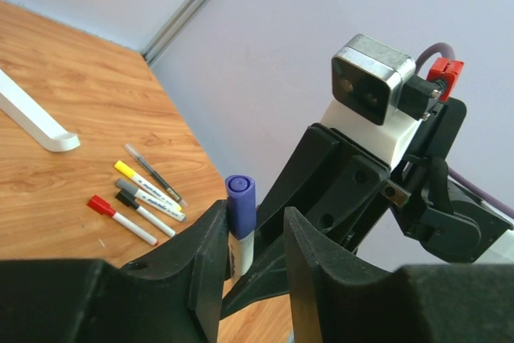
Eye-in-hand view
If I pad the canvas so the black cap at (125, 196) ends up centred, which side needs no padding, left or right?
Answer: Right.
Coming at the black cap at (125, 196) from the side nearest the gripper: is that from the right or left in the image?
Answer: Right.
